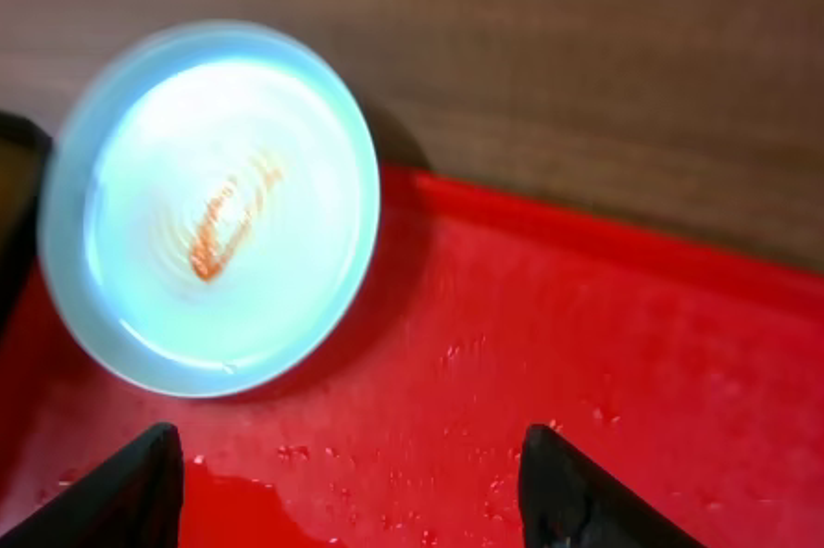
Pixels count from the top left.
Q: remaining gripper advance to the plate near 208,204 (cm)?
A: 22.0
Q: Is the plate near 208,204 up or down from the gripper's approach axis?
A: down
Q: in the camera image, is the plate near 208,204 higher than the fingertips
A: yes
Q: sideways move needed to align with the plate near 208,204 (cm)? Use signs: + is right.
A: -7.6
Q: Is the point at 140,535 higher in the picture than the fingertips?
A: no
